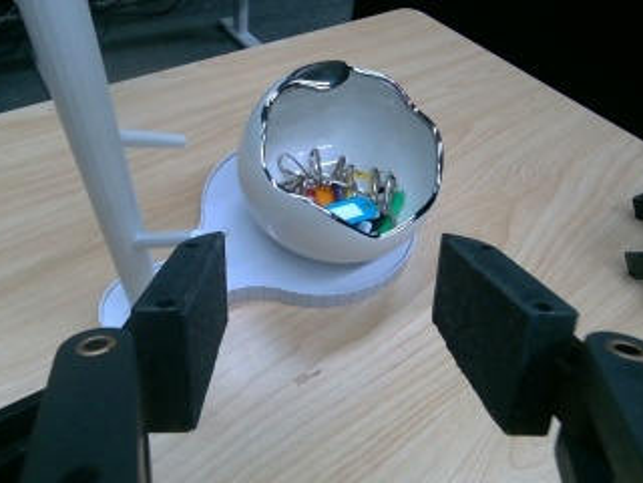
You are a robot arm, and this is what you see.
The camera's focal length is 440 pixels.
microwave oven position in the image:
Not visible.
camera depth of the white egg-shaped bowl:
25 centimetres.
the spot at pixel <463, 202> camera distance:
39 centimetres.
